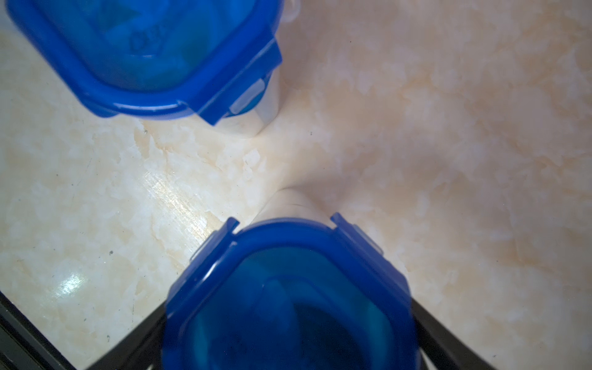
Query: Is point column 135, row 111 nearer the camera than point column 508, row 141, or is it the reverse?
Result: Going with point column 135, row 111.
Query: Is point column 61, row 74 nearer the camera than point column 111, row 142, or is it the reverse?
Result: Going with point column 61, row 74.
Query: Is point column 466, row 109 nearer the camera than point column 141, row 328, or is it the reverse?
Result: Going with point column 141, row 328.
Query: What's the depth of point column 409, row 71 in this frame?
Result: 20.5 cm or so.
Query: How much distance lies between point column 141, row 328 and point column 508, row 141, point to point?
Result: Just about 31.8 cm.
